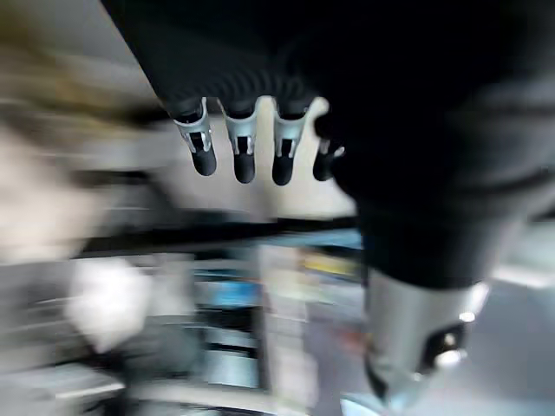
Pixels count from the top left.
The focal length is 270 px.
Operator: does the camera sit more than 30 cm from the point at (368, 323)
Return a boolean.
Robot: False
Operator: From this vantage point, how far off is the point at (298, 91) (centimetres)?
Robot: 8.1 cm
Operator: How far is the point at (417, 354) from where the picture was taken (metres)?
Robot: 0.120 m
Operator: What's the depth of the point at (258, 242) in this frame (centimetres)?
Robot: 31.3 cm
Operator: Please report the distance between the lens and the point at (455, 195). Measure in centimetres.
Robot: 6.3 cm
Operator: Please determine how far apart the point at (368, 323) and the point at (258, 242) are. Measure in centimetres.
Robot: 19.6 cm
